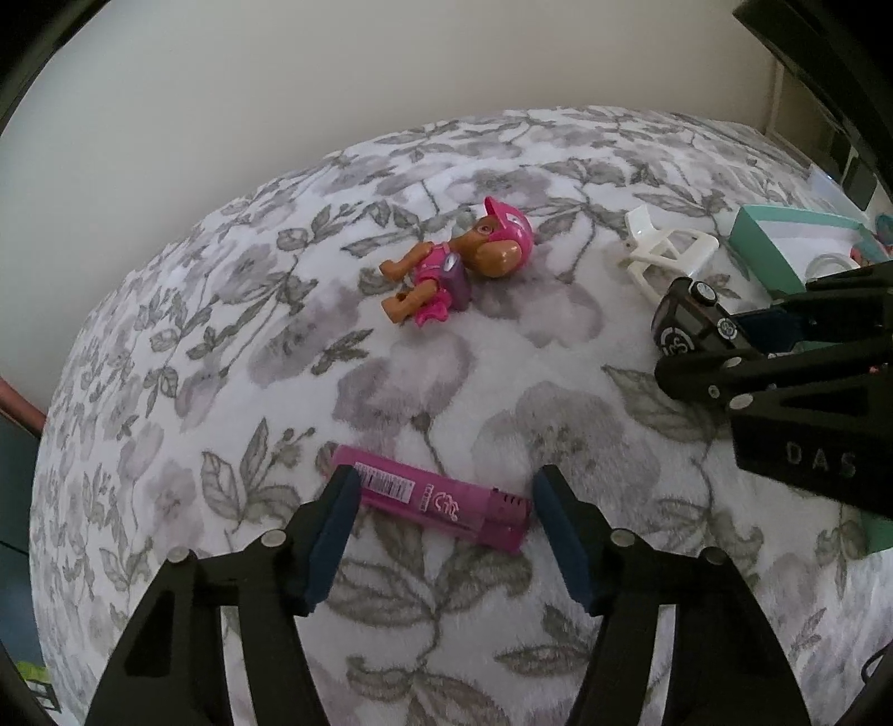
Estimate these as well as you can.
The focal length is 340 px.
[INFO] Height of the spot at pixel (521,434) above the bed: 0 cm
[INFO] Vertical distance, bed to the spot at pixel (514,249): 2 cm
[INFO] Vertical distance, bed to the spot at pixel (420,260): 2 cm
